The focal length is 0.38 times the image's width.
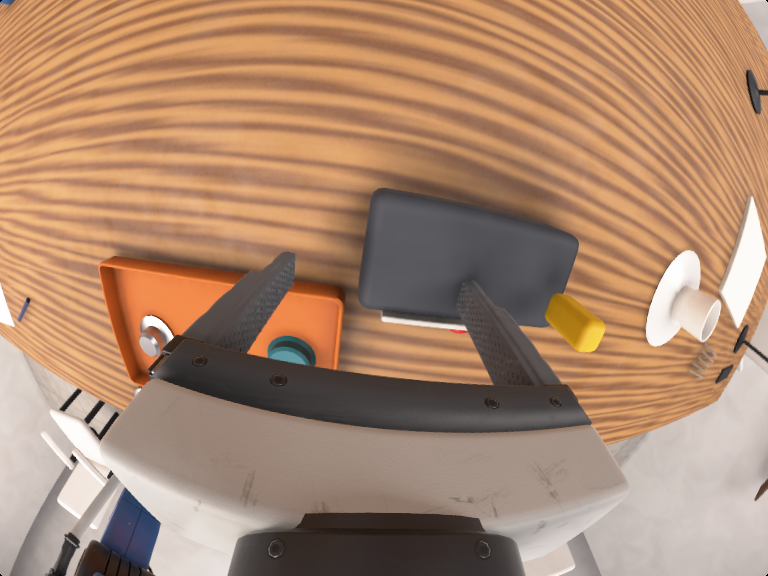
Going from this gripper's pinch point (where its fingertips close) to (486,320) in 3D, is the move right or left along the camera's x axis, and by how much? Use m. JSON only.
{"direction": "right", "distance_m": 0.062}

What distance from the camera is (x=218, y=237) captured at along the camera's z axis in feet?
0.804

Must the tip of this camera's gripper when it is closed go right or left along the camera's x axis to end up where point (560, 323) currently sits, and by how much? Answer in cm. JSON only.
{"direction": "right", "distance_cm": 12.9}

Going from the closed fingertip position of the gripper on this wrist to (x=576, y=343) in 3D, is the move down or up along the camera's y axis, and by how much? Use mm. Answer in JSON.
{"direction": "down", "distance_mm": 41}

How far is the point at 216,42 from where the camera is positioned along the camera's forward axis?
0.549 feet

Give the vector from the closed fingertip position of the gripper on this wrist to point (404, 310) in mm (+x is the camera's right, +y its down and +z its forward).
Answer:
(20, 22, 10)

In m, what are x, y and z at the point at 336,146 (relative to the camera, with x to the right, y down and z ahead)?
(-0.040, -0.119, 0.221)

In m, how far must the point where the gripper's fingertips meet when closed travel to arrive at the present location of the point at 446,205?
0.072

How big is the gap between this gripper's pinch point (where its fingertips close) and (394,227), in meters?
0.041

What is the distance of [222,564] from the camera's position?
1756mm

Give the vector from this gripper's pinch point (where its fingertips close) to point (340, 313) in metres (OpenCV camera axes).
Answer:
(-0.034, 0.027, 0.041)

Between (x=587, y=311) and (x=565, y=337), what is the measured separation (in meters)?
0.024

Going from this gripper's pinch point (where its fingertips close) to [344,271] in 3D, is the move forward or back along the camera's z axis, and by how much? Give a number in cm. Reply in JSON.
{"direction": "forward", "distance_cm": 5.7}

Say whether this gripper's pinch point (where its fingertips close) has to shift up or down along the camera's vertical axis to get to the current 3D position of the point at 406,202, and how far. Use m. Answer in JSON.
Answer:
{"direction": "up", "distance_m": 0.052}

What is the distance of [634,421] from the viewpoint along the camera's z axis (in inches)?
17.09

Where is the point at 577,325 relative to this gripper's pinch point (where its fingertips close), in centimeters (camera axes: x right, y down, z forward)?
(13.1, 3.0, -5.0)

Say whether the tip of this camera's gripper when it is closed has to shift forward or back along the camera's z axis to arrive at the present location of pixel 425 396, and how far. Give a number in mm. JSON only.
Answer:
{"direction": "back", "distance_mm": 135}

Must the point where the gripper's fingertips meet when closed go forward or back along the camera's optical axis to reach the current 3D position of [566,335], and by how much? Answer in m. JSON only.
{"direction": "back", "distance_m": 0.040}

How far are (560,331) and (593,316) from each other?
0.027 meters

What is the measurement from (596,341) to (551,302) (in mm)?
48
